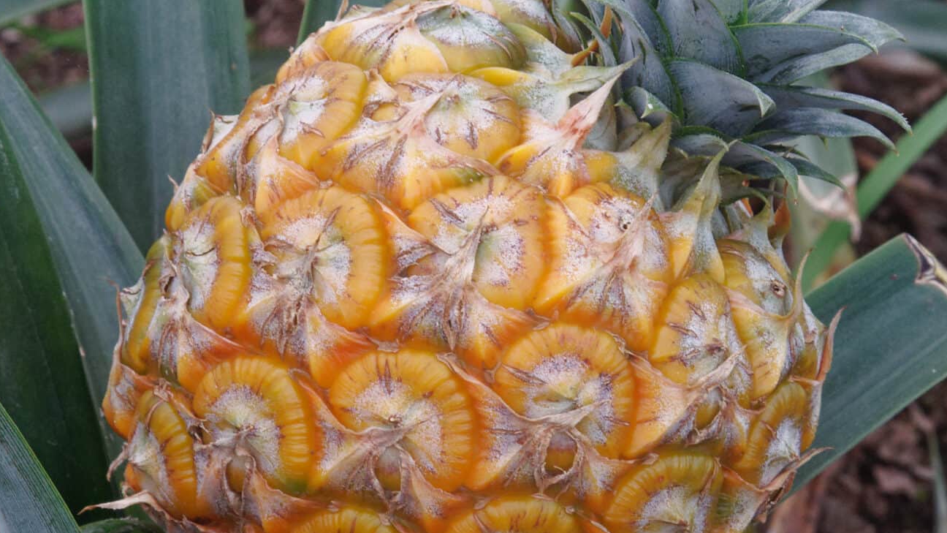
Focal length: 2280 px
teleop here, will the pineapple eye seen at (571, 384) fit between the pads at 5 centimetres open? yes
